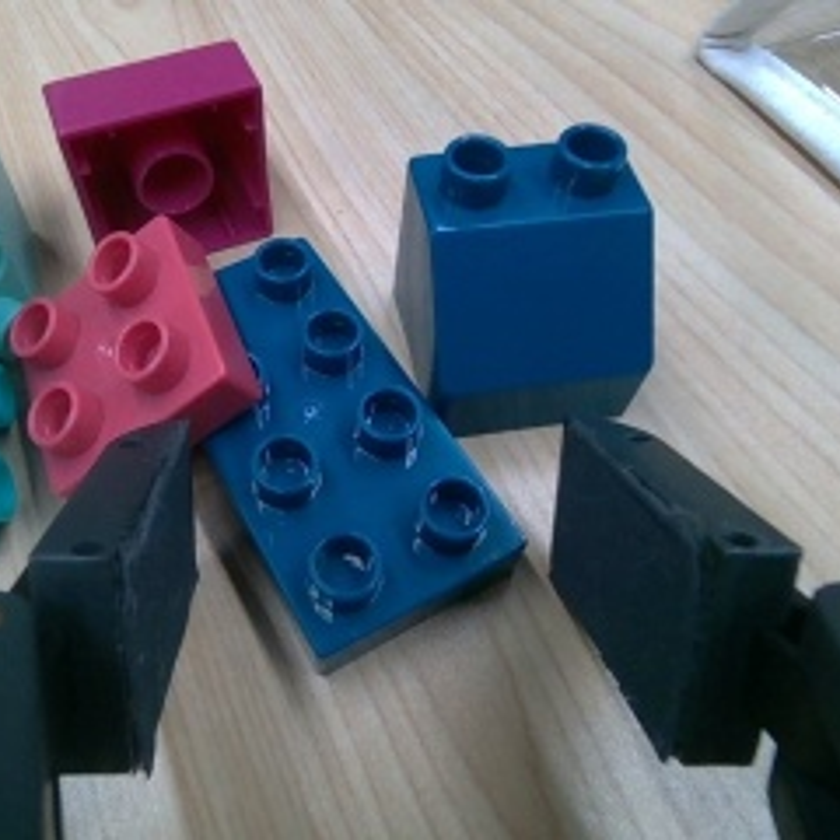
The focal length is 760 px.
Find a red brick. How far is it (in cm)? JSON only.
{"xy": [113, 358], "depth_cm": 10.2}
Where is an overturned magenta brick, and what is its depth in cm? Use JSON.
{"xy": [169, 141], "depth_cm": 12.0}
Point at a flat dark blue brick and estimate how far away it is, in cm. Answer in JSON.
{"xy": [344, 449], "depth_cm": 10.6}
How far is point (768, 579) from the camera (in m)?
0.062
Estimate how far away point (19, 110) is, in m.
0.163
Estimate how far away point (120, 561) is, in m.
0.062
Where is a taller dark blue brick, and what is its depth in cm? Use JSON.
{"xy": [526, 278], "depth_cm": 10.5}
